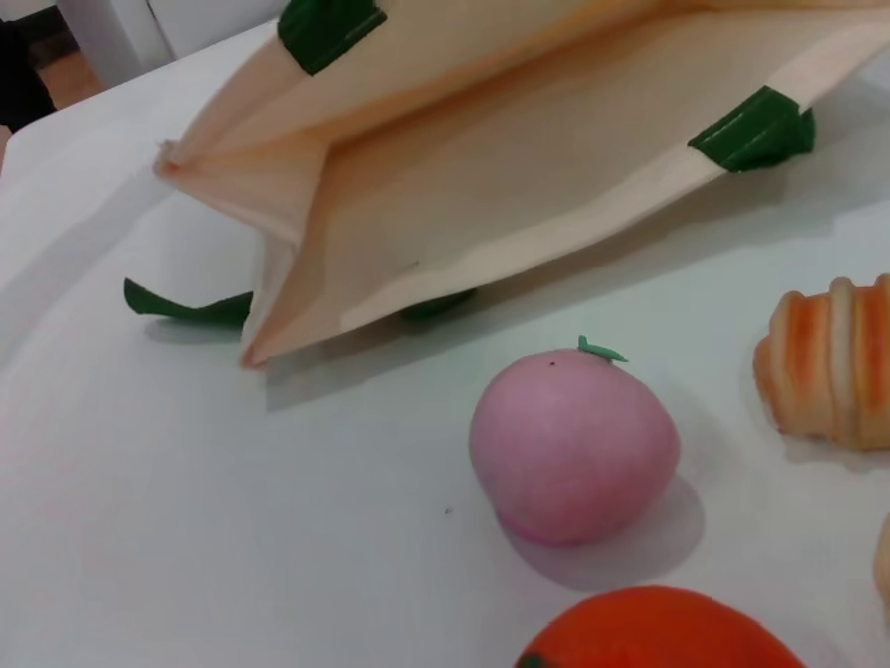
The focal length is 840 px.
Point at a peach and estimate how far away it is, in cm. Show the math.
Pixel: (573, 443)
Opposite edges: (527, 357), (618, 530)
Size in the image = √((618 − 527)² + (530 − 357)²) = 195 px
Physical size ≈ 6.2 cm
Distance = focal length × physical size / size in the image = 840 × 6.2 / 195 = 26.7 cm
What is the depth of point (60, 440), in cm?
40.1
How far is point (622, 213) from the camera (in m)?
0.37
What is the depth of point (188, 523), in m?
0.34
